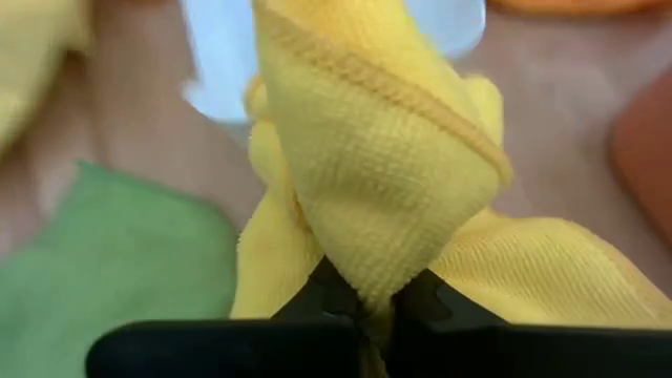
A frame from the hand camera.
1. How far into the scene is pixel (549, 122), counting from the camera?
Along the camera's viewing axis, pixel (549, 122) is 8.8 in out.
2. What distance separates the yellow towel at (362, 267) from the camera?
The z-distance from the camera to the yellow towel at (362, 267) is 3.0 in.
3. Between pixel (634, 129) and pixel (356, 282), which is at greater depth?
Given pixel (634, 129) and pixel (356, 282), the farther one from the lens is pixel (634, 129).
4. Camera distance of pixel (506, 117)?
From where the picture was taken, pixel (506, 117) is about 8.9 in away.
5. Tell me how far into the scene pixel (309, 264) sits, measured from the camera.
The estimated depth of pixel (309, 264) from the camera is 3.7 in.
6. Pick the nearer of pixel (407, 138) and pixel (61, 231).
Measured from the camera, the closer of pixel (407, 138) and pixel (61, 231) is pixel (407, 138).
